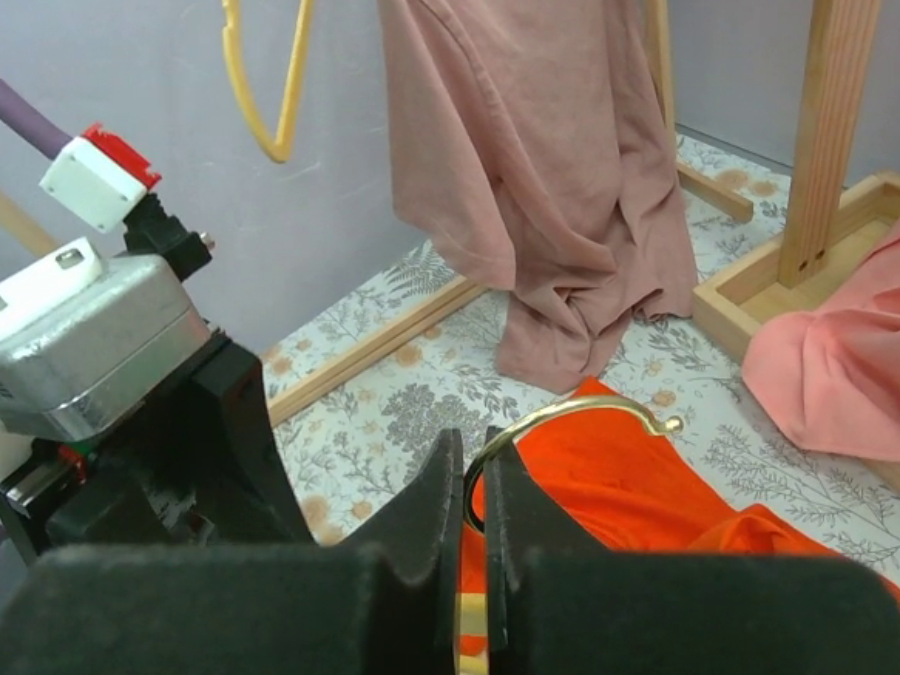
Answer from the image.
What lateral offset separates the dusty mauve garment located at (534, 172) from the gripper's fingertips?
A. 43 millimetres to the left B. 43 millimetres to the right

B

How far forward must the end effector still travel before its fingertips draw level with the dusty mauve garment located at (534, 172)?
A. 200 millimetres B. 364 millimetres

B

